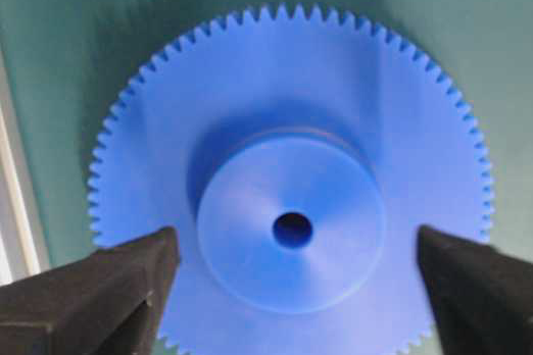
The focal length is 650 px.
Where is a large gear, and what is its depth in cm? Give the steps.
Pixel: (290, 224)
Edge pixels: (186, 34), (404, 351)
Size in pixels = √((404 − 186)² + (351 − 34)²) = 385 px
True size ≈ 12.5 cm
Distance = focal length × true size ÷ size in pixels = 650 × 12.5 ÷ 385 = 21.1 cm
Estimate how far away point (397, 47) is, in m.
0.19
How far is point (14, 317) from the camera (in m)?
0.10
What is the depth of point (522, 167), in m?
0.21
